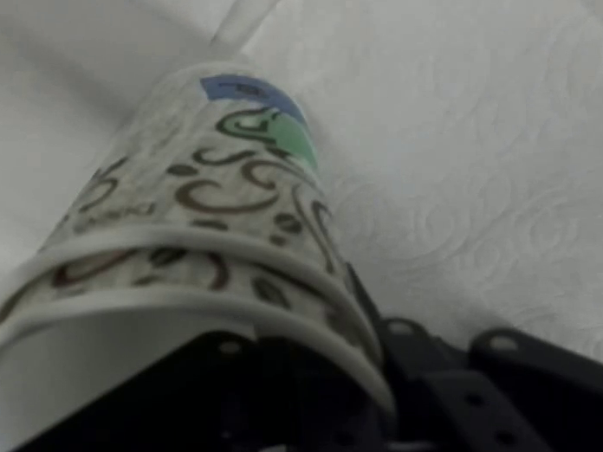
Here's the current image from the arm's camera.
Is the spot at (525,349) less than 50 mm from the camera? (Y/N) N.
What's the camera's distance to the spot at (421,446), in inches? ~4.0 in.
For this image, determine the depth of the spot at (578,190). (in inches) ~9.3 in.
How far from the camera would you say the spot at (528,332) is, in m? ~0.303 m.
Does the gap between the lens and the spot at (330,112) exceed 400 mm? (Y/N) N.
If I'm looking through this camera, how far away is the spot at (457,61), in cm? ~20.7 cm.
